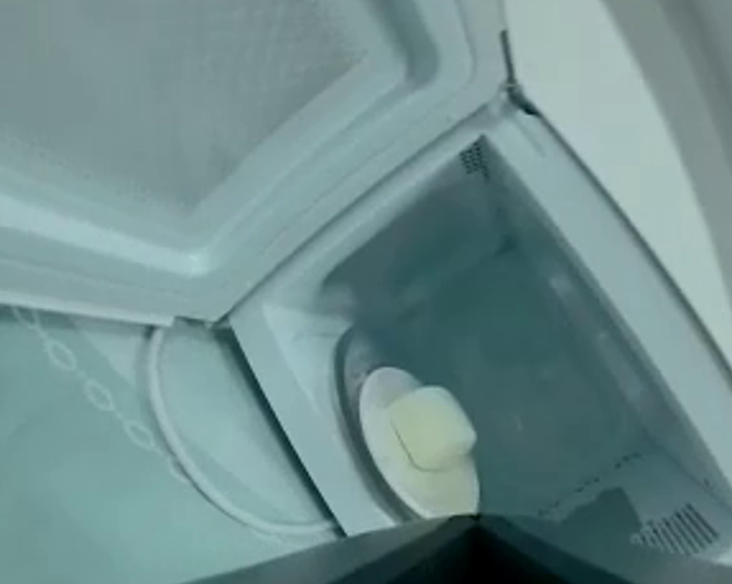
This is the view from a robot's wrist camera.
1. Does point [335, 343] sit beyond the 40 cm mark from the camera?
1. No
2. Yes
1.
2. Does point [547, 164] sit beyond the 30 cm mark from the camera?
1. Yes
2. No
2.
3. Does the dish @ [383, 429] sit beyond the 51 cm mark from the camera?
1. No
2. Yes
1.
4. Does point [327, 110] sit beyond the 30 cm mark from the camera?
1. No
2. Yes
1.
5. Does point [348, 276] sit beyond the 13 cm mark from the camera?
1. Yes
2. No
1.
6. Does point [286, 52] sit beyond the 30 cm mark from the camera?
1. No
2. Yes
1.
